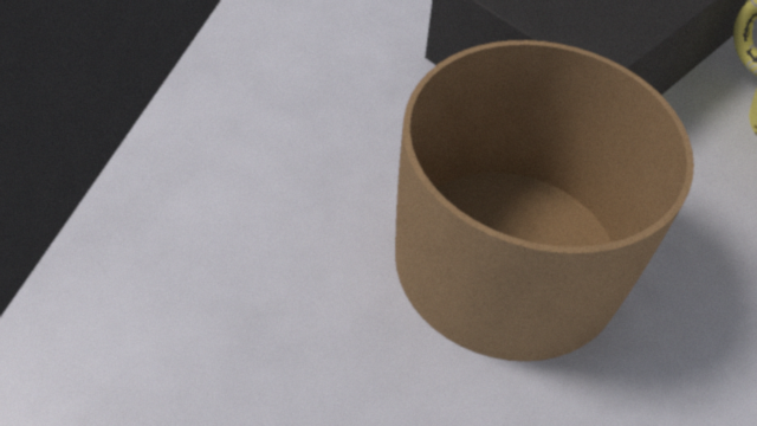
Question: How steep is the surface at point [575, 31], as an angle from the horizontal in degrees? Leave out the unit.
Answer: 0

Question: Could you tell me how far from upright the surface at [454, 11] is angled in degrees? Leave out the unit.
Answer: 0

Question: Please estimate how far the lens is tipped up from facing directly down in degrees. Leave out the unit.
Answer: 38

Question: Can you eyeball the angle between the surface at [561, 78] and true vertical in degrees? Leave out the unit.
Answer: 1

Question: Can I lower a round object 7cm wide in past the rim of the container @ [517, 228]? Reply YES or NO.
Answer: YES

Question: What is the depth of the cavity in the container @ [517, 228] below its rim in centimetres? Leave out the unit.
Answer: 8

